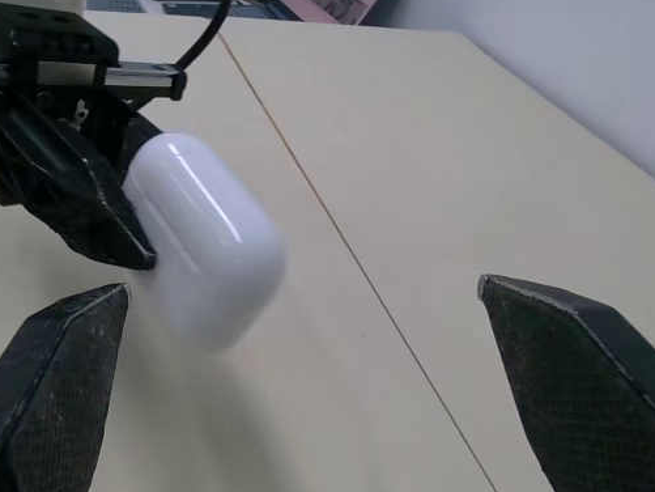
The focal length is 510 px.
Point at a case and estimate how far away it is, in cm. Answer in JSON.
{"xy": [201, 238], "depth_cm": 11.2}
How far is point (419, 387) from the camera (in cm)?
28.7
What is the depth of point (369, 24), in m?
0.97
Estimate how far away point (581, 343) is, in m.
0.07
